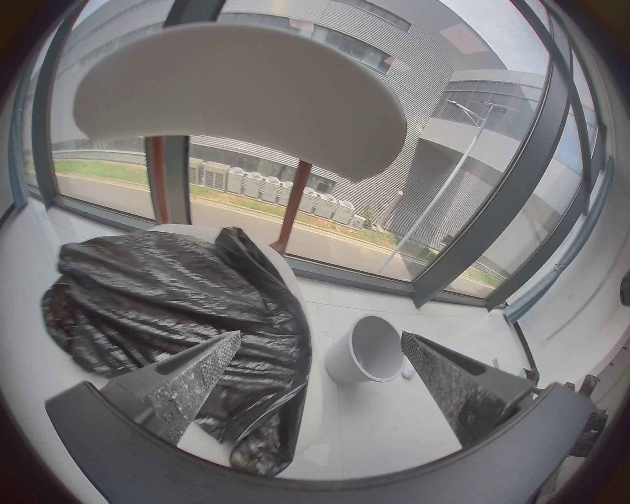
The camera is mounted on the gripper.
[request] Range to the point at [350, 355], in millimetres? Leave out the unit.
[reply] 431
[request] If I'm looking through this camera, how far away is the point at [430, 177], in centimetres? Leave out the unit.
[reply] 60.4
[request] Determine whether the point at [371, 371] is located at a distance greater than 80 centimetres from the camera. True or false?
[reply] false
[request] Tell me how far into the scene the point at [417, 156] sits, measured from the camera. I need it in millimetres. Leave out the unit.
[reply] 548
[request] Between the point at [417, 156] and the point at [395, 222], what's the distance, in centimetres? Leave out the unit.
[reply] 31.5
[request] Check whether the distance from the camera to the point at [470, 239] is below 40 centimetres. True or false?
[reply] false
